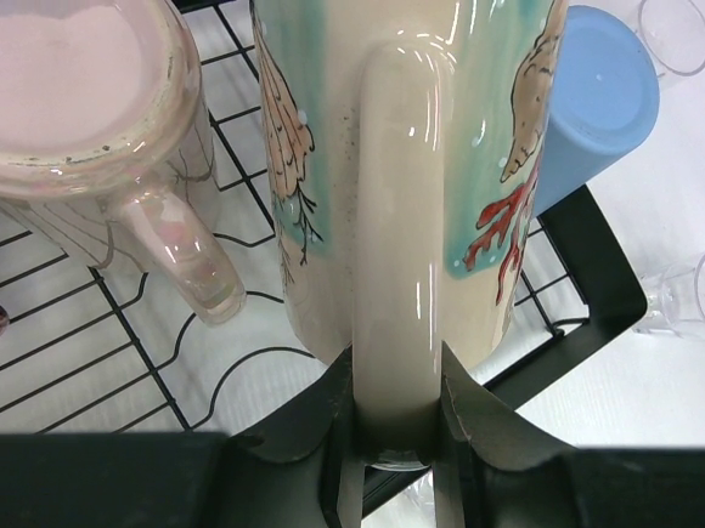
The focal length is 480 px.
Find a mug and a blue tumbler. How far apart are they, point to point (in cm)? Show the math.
Mug: pixel (404, 106), depth ≈ 8.9 cm
Blue tumbler: pixel (603, 108), depth ≈ 17.6 cm
Difference in the image plane ≈ 8.3 cm
Depth difference = 17.6 - 8.9 = 8.7 cm
Straight-line distance = √(difference in the image plane² + depth difference²) = √(8.3² + 8.7²) = 12.0 cm
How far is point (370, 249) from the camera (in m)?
0.09
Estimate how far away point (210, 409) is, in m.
0.24
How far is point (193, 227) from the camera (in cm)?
15.6
